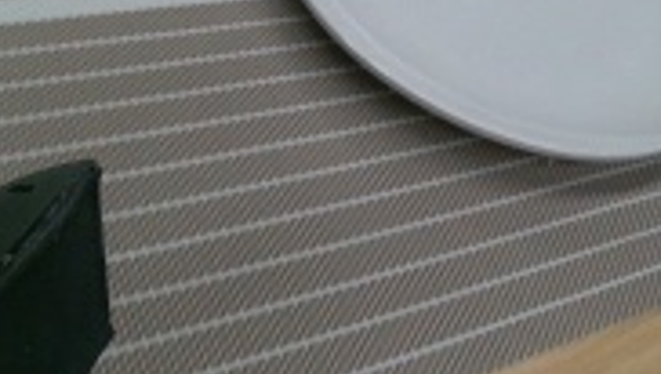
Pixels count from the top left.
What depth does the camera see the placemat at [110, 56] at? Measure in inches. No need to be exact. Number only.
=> 10
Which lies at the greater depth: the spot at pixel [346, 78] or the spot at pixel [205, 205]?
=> spot at pixel [346, 78]
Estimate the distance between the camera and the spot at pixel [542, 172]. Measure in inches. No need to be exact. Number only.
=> 11
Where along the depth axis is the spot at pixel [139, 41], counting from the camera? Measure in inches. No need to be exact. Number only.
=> 10
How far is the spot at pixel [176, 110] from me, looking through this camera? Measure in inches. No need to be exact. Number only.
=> 10
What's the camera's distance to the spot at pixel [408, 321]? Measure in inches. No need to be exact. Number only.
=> 9
